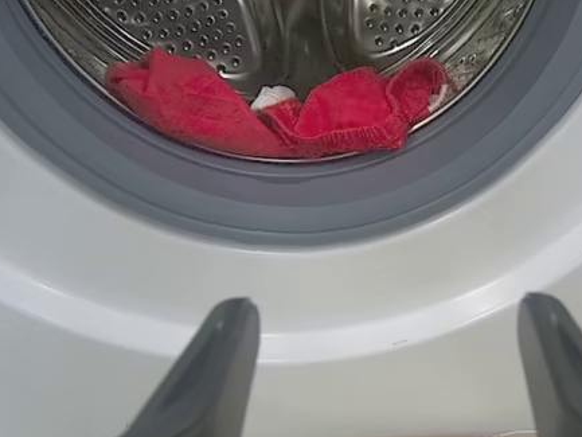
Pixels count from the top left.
1. Checking: how far is point (449,117) from my camera right now? Answer in centimetres.
40.3 cm.
2. Depth to point (403,418), please. Answer in centimetres.
46.7 cm.
3. Check whether the distance from the camera to point (295,331) exceeds 30 cm. True or false?
True.
4. how far apart point (116,273) and point (449,117)
Answer in centimetres.
22.1 cm.
5. In this photo, does point (116,273) lie less than 20 cm from the point the shot was taken from? True or false?
False.
